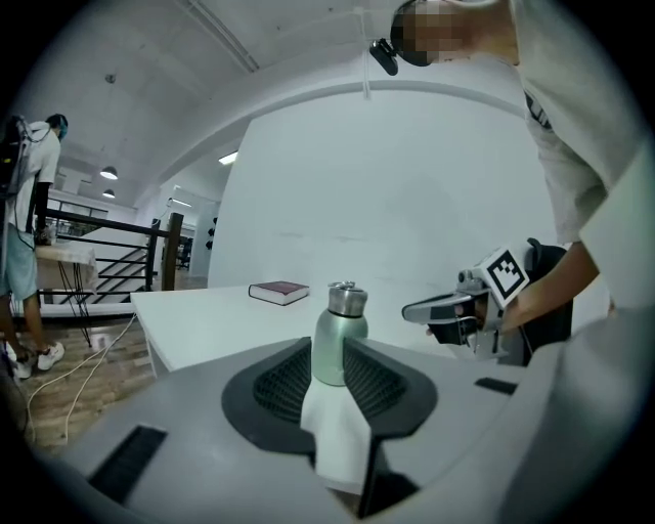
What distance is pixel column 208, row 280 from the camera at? Roughly 100.4 cm from the viewpoint.
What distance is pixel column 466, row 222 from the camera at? Roughly 52.8 cm from the viewpoint.
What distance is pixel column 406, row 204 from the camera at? Roughly 61.8 cm from the viewpoint.
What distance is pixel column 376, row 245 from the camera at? Roughly 65.0 cm from the viewpoint.
